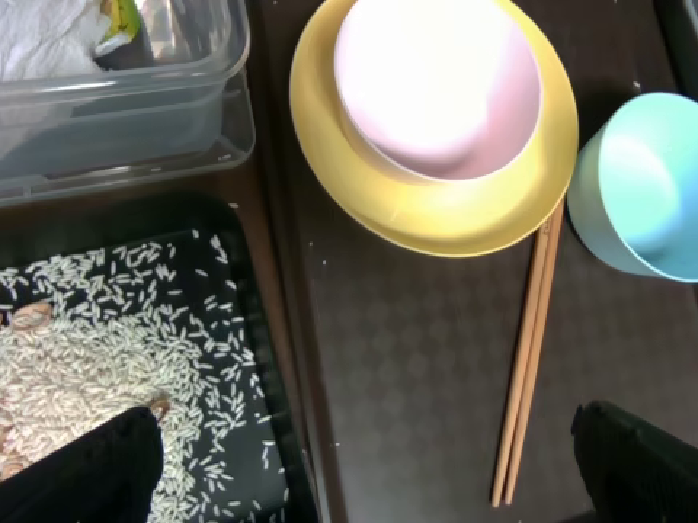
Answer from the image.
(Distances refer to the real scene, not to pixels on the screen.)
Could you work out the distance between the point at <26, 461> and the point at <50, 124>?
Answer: 15.6 cm
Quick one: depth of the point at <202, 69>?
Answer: 17.4 cm
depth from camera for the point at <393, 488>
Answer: 26.2 cm
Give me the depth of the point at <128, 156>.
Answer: 24.9 cm
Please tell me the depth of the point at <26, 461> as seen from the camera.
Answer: 22.4 cm
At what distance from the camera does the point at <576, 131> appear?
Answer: 29.7 cm
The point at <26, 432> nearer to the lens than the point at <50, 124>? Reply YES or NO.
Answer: NO
